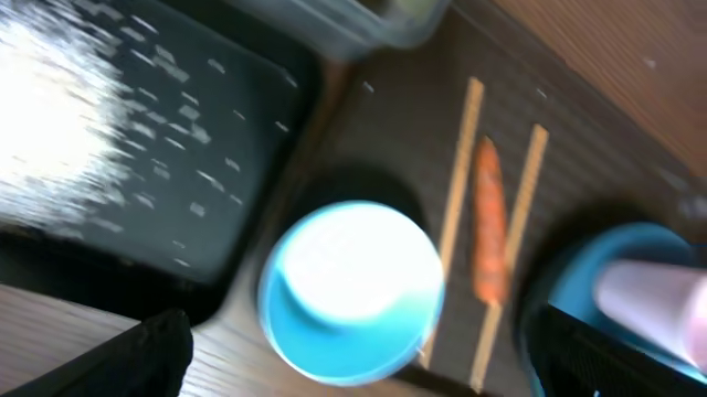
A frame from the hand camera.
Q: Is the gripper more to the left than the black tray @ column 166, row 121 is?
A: no
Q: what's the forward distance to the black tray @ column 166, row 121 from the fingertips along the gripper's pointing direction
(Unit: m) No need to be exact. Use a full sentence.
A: Counting only the direction the gripper points, the black tray @ column 166, row 121 is ahead of the jaw tips by 0.15 metres.
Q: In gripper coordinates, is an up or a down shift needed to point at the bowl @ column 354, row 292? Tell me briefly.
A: Move the gripper down.
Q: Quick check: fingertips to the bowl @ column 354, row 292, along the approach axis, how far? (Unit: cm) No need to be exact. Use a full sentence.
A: Only counting the approach direction, the bowl @ column 354, row 292 is forward of the fingertip plane by 14 centimetres.
